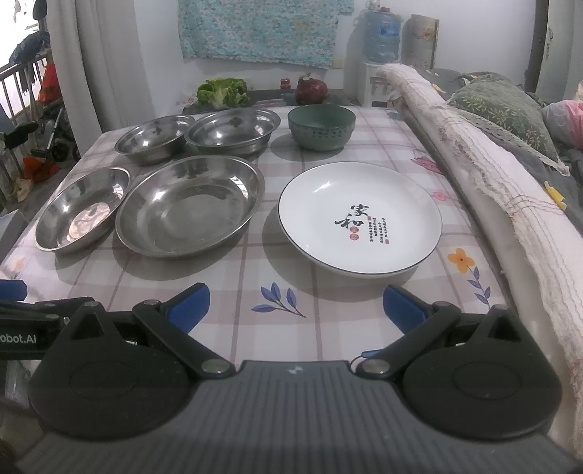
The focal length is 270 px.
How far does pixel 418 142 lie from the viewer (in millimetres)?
487

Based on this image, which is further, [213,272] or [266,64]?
[266,64]

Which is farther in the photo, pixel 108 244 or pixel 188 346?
pixel 108 244

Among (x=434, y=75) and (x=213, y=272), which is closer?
(x=213, y=272)

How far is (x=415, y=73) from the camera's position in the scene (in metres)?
0.675

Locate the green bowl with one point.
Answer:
(321, 127)

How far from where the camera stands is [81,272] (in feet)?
0.872

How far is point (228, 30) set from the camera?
66.51 inches

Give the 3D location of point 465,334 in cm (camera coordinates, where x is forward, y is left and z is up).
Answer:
(7.1, -5.6, -3.6)

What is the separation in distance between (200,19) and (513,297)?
2.385m

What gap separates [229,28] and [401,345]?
2.302 metres

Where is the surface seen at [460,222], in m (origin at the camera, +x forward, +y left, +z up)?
(0.316, -0.219, 0.001)

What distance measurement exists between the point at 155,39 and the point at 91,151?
4.929 feet

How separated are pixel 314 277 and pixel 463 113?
0.478 meters

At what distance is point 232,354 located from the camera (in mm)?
207

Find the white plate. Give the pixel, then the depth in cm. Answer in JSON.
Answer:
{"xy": [360, 222], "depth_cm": 30.6}

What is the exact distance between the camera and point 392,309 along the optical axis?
0.117 m

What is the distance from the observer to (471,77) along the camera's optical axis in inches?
28.66

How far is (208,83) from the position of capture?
743 mm
